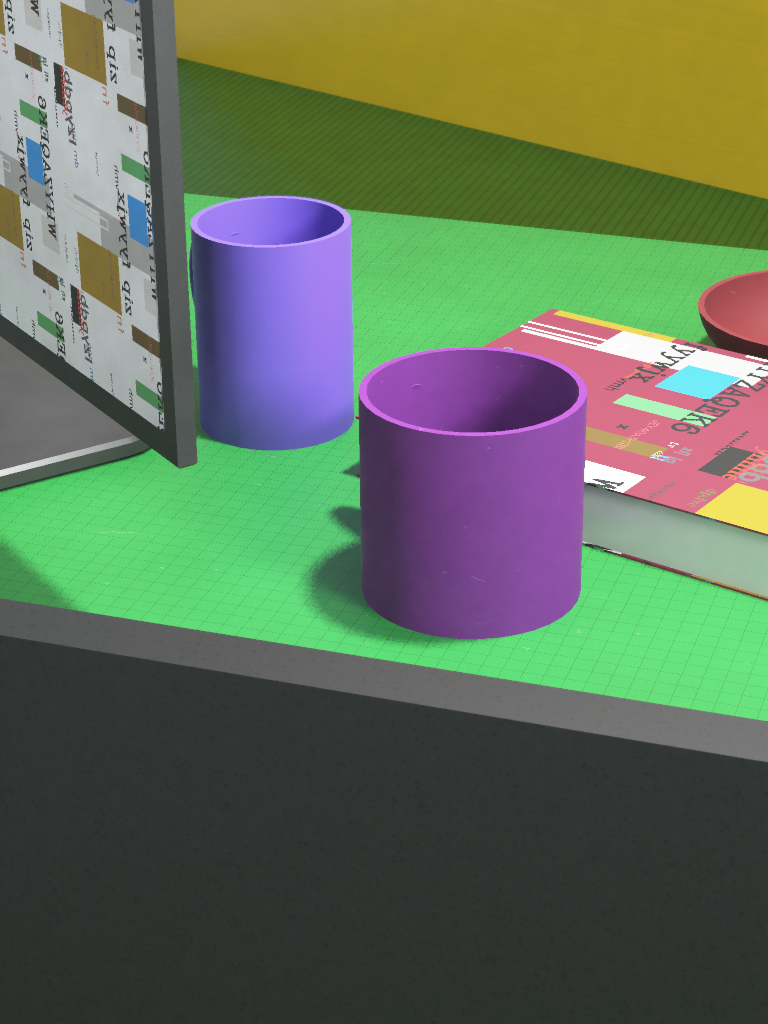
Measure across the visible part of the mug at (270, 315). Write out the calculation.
Real span ≈ 12.0 cm
Edge pixels: (269, 196), (273, 449)
Span in the image = √((273 − 269)² + (449 − 196)²) = 253 px
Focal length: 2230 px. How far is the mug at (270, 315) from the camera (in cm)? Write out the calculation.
Depth = focal length × real span ÷ span in the image = 2230 × 12.0 ÷ 253 = 105.8 cm
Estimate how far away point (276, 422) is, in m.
1.007
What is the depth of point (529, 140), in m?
4.697
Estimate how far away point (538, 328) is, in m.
1.067
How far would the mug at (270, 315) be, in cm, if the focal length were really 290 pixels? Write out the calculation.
Depth = focal length × real span ÷ span in the image = 290 × 12.0 ÷ 253 = 13.8 cm
